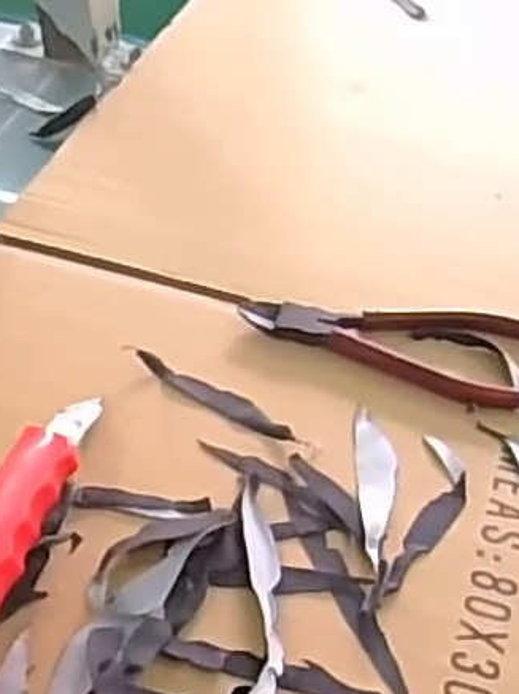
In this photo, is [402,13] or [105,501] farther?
[402,13]

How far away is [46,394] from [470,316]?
21.6 centimetres

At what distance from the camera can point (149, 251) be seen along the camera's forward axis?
21.46 inches

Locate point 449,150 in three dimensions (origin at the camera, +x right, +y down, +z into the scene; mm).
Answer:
(121, -125, 626)

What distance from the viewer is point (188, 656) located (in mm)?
379

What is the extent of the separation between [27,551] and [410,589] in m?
0.155

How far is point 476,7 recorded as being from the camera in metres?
0.769

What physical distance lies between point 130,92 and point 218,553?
0.354 meters

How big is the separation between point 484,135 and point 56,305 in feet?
0.981

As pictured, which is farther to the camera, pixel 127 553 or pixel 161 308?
pixel 161 308

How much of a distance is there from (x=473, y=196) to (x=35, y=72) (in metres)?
0.314

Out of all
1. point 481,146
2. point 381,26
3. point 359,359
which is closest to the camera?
point 359,359

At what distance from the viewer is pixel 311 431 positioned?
0.458 m

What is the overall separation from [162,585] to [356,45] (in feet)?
1.500

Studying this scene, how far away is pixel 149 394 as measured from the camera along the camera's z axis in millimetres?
473

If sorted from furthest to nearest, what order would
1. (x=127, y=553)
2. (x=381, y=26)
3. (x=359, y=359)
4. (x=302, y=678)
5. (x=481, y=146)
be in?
(x=381, y=26)
(x=481, y=146)
(x=359, y=359)
(x=127, y=553)
(x=302, y=678)

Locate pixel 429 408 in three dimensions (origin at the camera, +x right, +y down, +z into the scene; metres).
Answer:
(0.082, 0.030, 0.470)

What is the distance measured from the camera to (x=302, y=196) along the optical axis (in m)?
0.584

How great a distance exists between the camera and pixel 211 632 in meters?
0.387

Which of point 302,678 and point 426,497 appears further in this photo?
point 426,497

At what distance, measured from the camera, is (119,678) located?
35.9cm

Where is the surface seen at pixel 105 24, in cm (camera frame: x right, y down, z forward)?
(-10.2, -21.5, 68.8)

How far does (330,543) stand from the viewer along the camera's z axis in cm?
41.6
